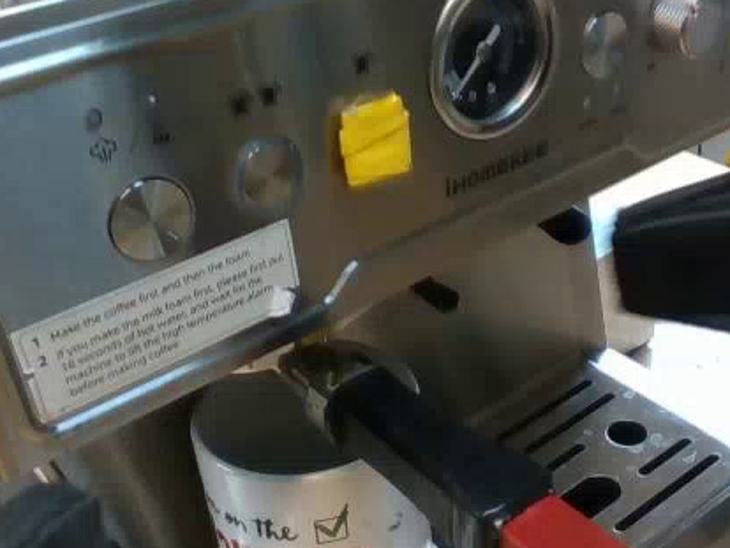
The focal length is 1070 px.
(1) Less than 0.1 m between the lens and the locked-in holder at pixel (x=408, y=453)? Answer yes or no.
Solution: no
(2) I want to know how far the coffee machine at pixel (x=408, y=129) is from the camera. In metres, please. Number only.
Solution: 0.280
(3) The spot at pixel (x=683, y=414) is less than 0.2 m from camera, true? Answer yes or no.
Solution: no
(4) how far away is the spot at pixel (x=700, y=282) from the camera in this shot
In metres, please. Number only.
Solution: 0.235
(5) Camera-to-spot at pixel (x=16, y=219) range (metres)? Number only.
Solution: 0.225
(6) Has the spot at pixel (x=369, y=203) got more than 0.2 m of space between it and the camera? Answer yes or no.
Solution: yes
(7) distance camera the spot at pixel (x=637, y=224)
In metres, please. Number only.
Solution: 0.243
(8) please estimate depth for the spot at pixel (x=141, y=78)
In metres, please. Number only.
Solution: 0.231
